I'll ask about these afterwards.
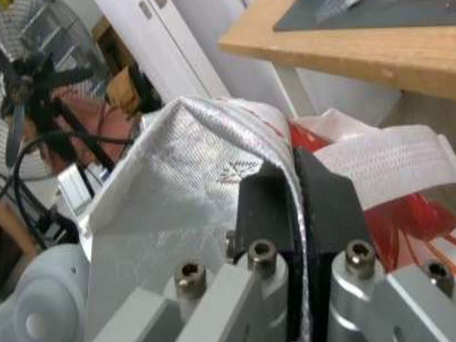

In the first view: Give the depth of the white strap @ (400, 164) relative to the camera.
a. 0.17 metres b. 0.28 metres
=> a
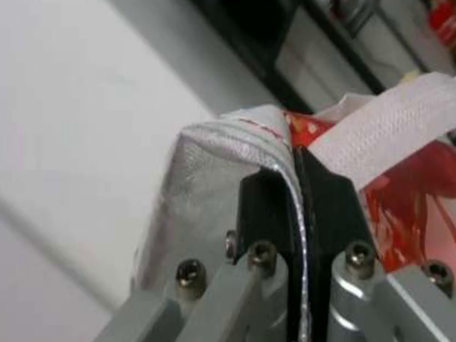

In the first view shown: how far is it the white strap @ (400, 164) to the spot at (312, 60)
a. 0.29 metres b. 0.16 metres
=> a
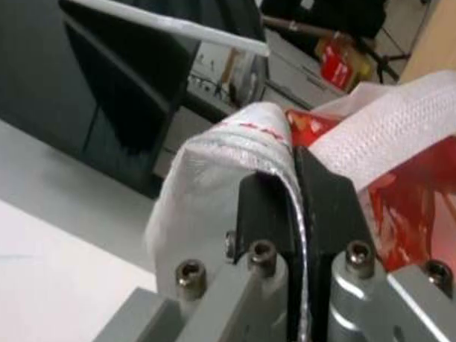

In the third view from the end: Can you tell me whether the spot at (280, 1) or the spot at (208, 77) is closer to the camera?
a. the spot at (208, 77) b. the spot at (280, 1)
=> b
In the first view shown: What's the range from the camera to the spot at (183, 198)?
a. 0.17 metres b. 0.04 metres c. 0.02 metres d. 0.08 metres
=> a
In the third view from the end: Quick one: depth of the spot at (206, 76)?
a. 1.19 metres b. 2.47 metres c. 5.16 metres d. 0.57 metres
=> a
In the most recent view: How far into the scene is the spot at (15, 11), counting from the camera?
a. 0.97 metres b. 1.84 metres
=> a
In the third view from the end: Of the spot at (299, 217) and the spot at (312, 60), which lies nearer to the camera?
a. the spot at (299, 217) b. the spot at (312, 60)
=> a
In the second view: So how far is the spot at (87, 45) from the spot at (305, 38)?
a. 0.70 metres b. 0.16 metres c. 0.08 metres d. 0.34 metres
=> a
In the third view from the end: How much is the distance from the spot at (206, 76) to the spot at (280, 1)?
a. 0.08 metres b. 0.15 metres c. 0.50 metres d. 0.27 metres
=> c
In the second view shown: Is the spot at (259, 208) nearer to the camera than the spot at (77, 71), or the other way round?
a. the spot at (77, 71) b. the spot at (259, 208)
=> b
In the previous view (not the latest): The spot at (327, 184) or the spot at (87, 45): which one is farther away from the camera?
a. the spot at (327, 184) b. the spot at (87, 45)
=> b
